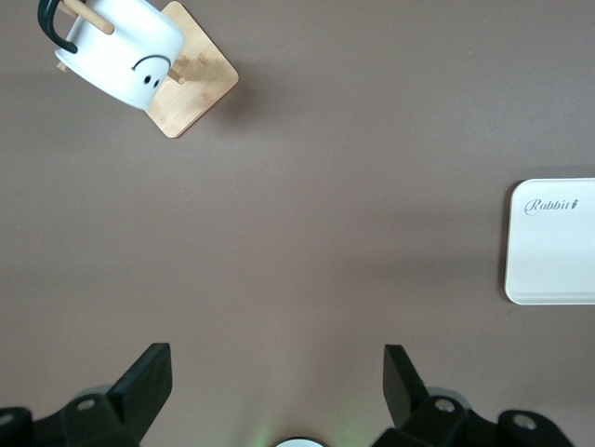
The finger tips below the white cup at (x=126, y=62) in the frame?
Yep.

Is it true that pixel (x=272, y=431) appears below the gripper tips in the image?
Yep.

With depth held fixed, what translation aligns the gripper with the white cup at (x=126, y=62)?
Move 5.8 in left and 7.7 in up.

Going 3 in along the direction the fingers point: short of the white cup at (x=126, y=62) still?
yep

